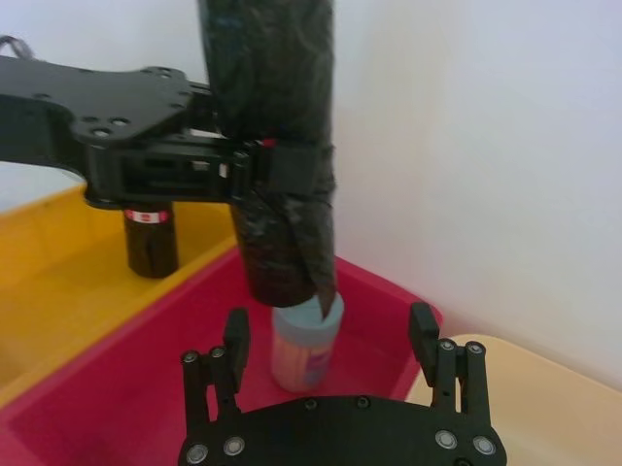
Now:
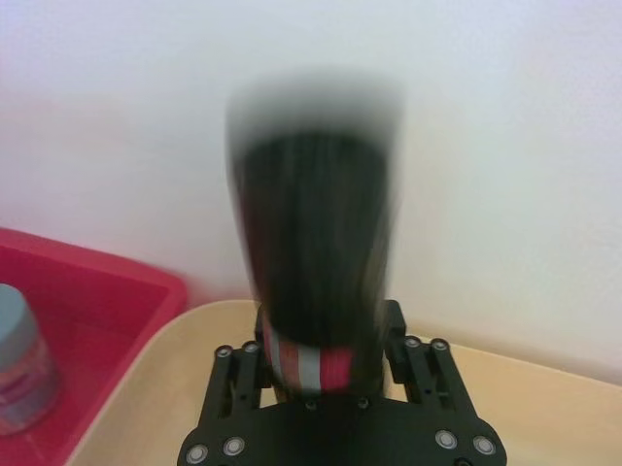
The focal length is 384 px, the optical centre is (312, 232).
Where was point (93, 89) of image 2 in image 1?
[432, 164]
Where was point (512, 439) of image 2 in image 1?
out of view
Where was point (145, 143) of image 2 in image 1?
[455, 206]
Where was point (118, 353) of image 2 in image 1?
[360, 359]
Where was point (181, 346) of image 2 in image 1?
hidden
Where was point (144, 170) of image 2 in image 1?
[442, 225]
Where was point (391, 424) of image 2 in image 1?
on the gripper
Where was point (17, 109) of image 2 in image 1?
[359, 166]
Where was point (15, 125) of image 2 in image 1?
[349, 176]
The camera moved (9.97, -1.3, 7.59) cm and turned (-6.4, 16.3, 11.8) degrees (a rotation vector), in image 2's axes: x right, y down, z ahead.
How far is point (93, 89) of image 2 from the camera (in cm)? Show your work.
Match in image 1: (432, 164)
Lens distortion: small
Corrected for the turn = (432, 164) rotated by (6.4, -16.3, -11.8) degrees = (301, 111)
Disparity in x = 301 - 93 = 208 px
Pixels from centre = 301 - 312 = -11 px
Depth = (focal length * move right - pixels from centre * move ahead) / disparity = (384 * 9.97 - (-11) * 7.59) / 208 = (3828.48 - (-83.49)) / 208 = 3911.97 / 208 = 18.8 cm
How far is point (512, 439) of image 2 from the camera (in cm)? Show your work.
Match in image 1: out of view, so can't triangulate
Estimated depth ≈ 24.1 cm
